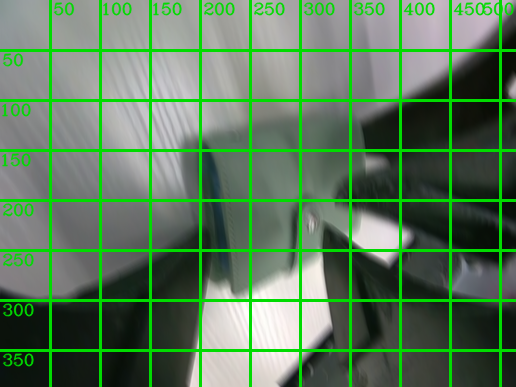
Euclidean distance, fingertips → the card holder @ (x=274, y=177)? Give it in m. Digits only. 0.028
